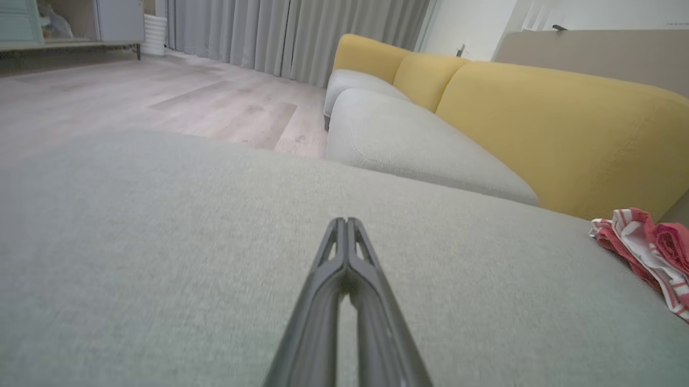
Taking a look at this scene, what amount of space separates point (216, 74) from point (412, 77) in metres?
1.855

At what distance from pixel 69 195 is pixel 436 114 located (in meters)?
1.659

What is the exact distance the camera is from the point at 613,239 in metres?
0.371

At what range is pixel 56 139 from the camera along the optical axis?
0.918 m

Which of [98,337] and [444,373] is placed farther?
[444,373]

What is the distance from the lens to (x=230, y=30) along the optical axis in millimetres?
3077

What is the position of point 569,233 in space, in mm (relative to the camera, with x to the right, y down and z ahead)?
(358, 46, 406)

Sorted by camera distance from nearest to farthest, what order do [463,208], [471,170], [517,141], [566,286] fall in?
[566,286], [463,208], [471,170], [517,141]

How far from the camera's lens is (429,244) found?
273 millimetres

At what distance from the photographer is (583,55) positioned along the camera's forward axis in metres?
1.041

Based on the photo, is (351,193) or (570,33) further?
(570,33)

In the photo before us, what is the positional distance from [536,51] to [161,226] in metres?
1.771

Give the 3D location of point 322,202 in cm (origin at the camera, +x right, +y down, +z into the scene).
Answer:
(-2.5, -0.2, 29.3)

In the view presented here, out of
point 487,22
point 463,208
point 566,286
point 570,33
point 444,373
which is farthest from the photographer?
point 487,22

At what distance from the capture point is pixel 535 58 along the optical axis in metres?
1.299

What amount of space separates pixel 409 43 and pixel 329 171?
3.584m

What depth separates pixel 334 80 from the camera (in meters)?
1.988

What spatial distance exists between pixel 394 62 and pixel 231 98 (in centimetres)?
156.5

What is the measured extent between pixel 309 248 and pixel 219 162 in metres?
0.187

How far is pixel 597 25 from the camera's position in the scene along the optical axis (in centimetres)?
125.1

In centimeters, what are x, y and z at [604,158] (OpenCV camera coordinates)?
(63.9, -11.4, 61.7)

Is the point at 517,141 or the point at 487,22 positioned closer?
the point at 517,141

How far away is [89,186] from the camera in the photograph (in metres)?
0.235
